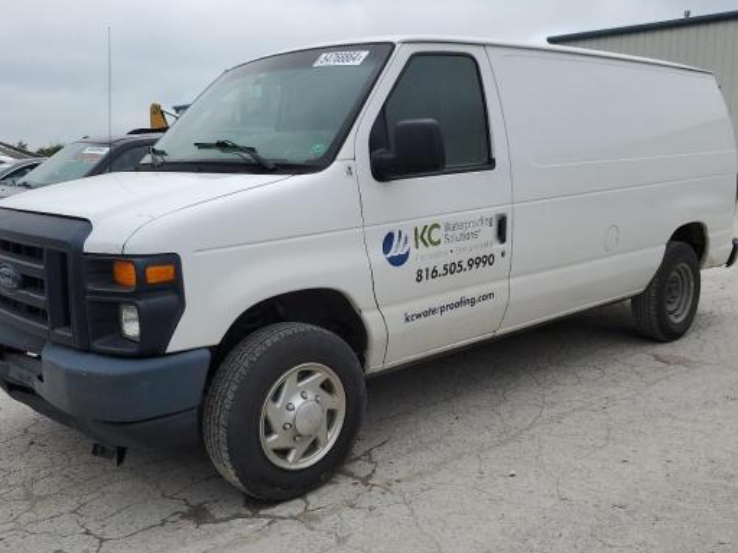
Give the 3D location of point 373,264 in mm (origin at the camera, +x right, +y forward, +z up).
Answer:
(21, 3794, 56)

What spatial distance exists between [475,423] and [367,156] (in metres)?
1.74

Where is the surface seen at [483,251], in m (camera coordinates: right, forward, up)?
(0.62, 4.32, 0.13)

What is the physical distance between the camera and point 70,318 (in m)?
3.24

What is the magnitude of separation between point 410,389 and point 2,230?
267 cm

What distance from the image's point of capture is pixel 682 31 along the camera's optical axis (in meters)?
22.9

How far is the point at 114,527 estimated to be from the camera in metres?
3.41

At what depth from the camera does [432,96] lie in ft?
13.6

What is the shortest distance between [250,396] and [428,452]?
1236mm

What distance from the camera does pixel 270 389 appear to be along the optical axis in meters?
3.39

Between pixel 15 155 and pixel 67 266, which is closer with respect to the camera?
pixel 67 266

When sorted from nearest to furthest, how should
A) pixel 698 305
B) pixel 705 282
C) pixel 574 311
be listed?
pixel 574 311, pixel 698 305, pixel 705 282

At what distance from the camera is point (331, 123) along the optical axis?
3.81 m

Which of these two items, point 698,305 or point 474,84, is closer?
point 474,84

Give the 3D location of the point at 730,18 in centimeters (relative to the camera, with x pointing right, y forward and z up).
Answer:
(998, 2191, 715)

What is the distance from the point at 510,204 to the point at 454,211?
48 centimetres

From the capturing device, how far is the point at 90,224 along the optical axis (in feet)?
10.5

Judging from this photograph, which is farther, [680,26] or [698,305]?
[680,26]

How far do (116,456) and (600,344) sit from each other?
392cm

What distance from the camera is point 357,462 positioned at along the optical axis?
13.2 feet

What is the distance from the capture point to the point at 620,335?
6.43m

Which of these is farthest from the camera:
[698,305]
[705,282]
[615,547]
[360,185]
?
[705,282]

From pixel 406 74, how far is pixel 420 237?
2.76ft
